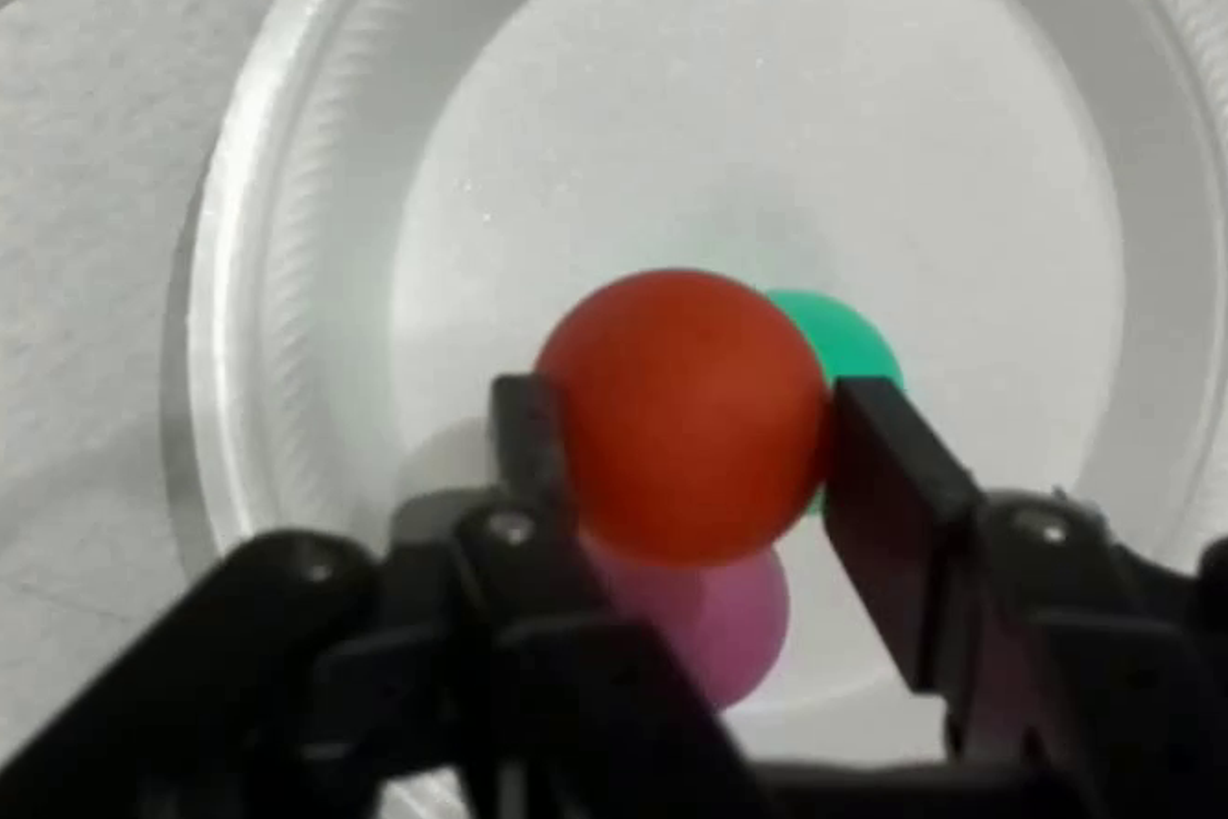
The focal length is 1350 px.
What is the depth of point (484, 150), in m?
0.239
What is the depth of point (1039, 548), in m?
0.123
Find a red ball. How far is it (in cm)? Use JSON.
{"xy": [681, 371], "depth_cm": 16.3}
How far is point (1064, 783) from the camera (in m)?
0.090
